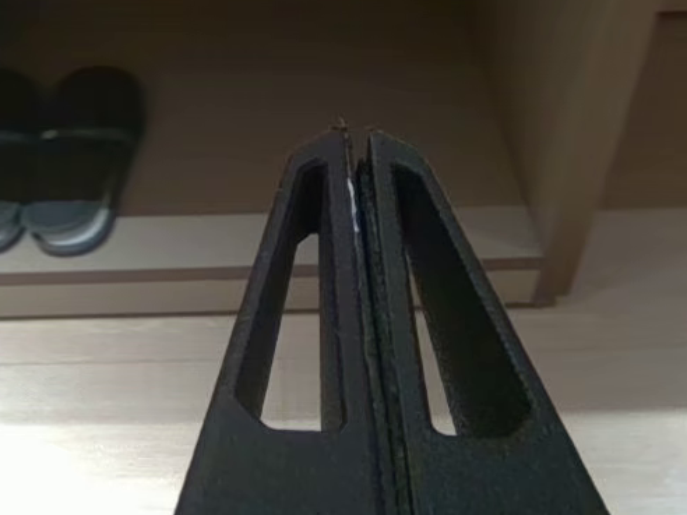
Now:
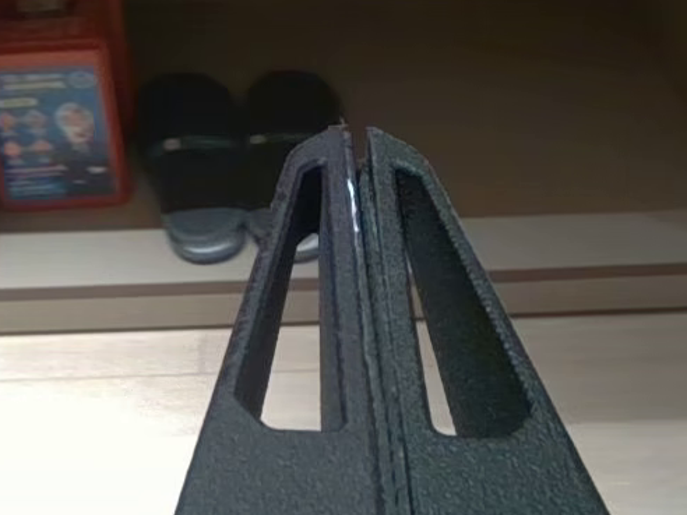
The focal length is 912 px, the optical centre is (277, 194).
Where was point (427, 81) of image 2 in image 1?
[244, 78]
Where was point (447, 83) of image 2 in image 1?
[263, 80]
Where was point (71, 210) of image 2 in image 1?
out of view
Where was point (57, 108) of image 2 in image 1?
out of view
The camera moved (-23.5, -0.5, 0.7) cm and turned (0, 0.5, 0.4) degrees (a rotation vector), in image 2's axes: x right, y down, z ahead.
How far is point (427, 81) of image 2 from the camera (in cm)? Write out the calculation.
Match in image 1: (244, 78)
Lens distortion: small
Without the rotation = (244, 78) rotated by (0, -0.5, -0.4) degrees = (235, 78)
Shift in x = 235 - 427 = -192 px
Pixels from centre = 235 - 277 = -42 px
Depth = (focal length * move right - pixels from centre * move ahead) / shift = (912 * (-23.5) - (-42) * 0.7) / (-192) = (-21432 - (-29.4)) / (-192) = -21402.6 / (-192) = 111.5 cm
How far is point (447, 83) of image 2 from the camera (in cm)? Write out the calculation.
Match in image 1: (263, 80)
Lens distortion: small
Without the rotation = (263, 80) rotated by (0, -0.5, -0.4) degrees = (254, 80)
Shift in x = 254 - 447 = -193 px
Pixels from centre = 254 - 277 = -23 px
Depth = (focal length * move right - pixels from centre * move ahead) / shift = (912 * (-23.5) - (-23) * 0.7) / (-193) = (-21432 - (-16.1)) / (-193) = -21415.9 / (-193) = 111.0 cm
